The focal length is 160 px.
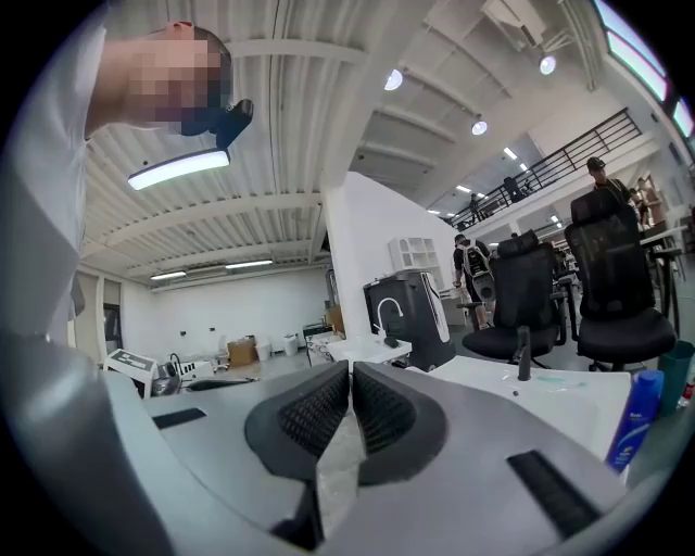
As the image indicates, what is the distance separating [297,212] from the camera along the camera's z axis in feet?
8.864

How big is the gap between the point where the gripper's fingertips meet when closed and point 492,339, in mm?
1027

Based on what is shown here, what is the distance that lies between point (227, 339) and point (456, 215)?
9434 mm

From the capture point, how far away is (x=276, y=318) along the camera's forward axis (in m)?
4.433

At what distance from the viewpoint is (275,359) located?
3.840 metres

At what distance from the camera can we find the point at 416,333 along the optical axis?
139.5 centimetres

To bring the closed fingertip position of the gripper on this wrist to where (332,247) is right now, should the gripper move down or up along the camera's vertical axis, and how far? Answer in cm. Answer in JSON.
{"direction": "up", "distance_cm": 42.8}

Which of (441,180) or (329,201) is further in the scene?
(441,180)

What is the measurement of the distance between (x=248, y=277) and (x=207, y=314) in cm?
164.9

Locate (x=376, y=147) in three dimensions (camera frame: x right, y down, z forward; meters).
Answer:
(0.892, -4.720, 4.897)

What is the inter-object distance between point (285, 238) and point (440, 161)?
693.5 cm

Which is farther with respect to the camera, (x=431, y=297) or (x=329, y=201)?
(x=329, y=201)

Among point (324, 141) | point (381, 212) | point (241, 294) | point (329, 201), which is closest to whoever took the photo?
point (324, 141)

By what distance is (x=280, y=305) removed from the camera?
4.525 metres

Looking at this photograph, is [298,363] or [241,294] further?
[241,294]

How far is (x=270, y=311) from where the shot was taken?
441.5 centimetres

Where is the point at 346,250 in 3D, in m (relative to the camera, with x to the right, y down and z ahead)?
(-0.051, -0.329, 1.868)

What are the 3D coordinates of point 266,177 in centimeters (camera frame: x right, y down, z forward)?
(-109.9, -131.4, 178.4)

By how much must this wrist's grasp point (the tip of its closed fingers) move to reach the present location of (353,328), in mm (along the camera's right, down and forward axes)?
(30, 491, 1631)

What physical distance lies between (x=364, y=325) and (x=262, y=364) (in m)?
3.364

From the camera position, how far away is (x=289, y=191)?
2.177m

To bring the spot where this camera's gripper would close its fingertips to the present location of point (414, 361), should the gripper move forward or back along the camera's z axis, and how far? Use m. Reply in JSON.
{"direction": "forward", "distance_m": 1.267}

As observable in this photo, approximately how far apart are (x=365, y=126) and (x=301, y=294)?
4.372 m

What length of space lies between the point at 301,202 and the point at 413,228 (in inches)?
95.87

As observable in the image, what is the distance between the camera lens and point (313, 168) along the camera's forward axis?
6.097ft

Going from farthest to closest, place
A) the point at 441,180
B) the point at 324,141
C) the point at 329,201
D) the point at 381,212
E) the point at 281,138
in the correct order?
the point at 441,180, the point at 381,212, the point at 329,201, the point at 324,141, the point at 281,138

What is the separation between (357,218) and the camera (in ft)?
9.795
